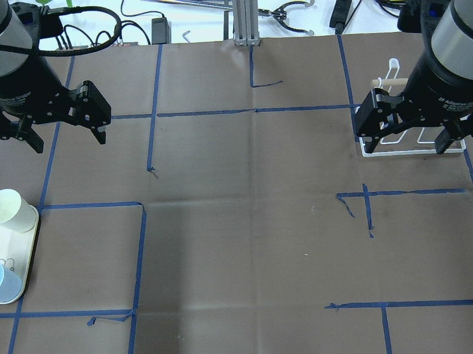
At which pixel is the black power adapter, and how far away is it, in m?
(161, 27), 1.216 m
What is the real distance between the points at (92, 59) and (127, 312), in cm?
70.1
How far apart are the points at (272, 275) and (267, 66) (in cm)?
55.5
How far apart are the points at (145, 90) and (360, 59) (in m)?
0.56
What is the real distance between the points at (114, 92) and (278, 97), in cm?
42.5
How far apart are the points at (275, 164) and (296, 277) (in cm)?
26.5
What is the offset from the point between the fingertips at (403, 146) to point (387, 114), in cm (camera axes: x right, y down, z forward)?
-4.1, -2.9, -5.6
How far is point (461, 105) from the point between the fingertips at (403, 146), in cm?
14.4
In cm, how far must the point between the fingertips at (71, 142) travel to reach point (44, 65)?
15.3
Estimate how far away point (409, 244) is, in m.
0.83
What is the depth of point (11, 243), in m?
0.87
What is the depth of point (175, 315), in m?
0.79
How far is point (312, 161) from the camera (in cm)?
91.4
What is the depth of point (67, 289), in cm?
82.4
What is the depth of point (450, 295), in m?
0.78
